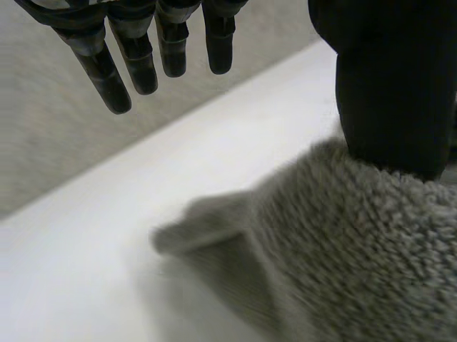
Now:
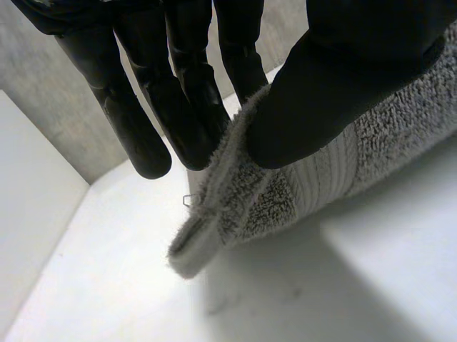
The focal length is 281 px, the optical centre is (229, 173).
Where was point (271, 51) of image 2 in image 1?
[141, 120]
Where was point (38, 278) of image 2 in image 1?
out of view
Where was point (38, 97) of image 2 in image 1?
out of view
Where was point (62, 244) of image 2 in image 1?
out of view
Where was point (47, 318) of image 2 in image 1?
out of view
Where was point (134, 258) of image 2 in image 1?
out of view
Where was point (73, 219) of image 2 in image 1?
out of view
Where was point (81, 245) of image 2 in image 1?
out of view
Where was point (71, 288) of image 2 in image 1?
out of view
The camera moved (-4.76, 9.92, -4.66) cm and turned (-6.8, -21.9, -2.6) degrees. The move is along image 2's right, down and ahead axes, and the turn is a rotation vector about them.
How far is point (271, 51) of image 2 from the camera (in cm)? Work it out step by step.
Same point in image 1: (141, 120)
Lens distortion: small
Corrected for the turn = (141, 120) rotated by (6.8, 21.9, 2.6) degrees = (254, 86)
Parallax in y = 86 - 51 = 35 px
Pixels from centre = 86 - 173 = -87 px
Depth = (focal length × move down - pixels from centre × move ahead) / parallax = (281 × 9.92 - (-87) × (-4.66)) / 35 = (2787.52 - 405.42) / 35 = 2382.1 / 35 = 68.1 cm
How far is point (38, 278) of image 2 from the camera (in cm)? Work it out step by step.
Same point in image 1: out of view, so can't triangulate
Depth ≈ 39.6 cm
